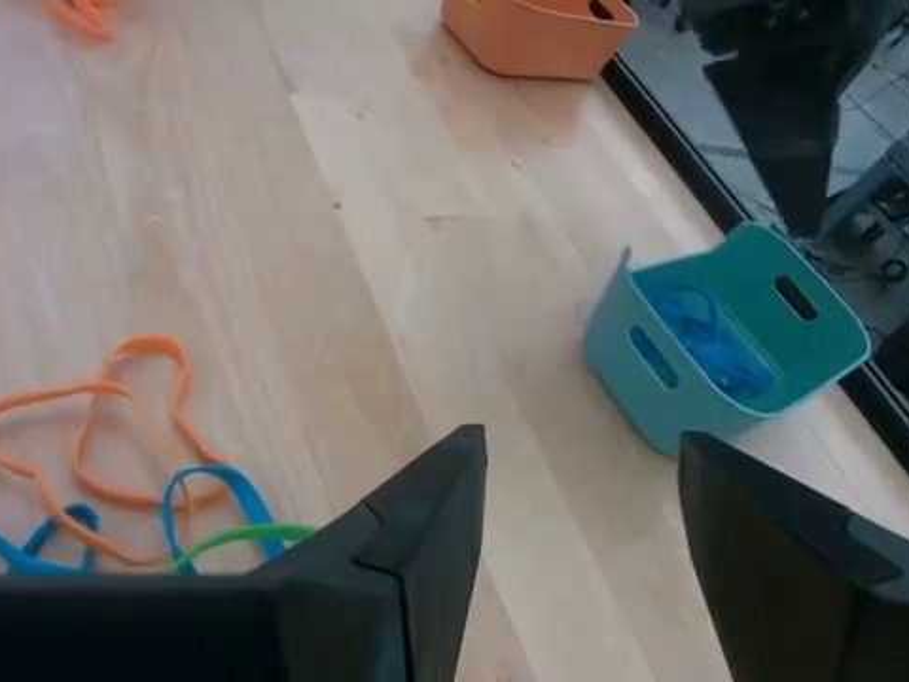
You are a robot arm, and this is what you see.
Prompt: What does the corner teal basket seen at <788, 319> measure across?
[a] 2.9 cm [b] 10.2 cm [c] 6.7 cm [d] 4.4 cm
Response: b

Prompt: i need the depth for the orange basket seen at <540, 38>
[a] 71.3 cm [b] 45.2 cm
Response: b

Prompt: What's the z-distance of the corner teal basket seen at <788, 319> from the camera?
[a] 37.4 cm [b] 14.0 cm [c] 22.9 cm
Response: a

